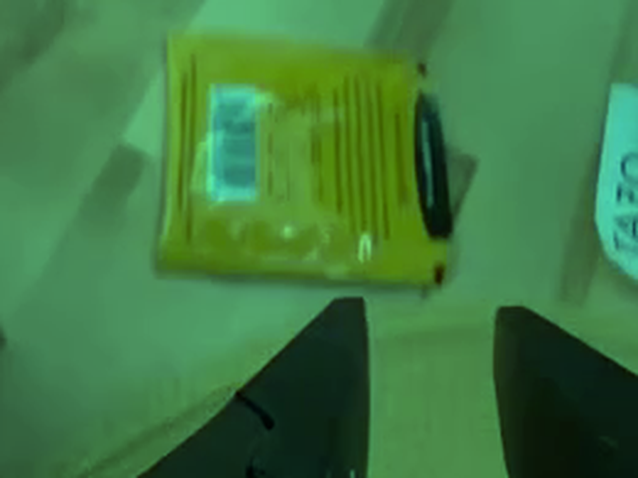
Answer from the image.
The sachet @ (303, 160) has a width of 3.3 inches.
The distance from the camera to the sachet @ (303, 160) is 8.0 inches.
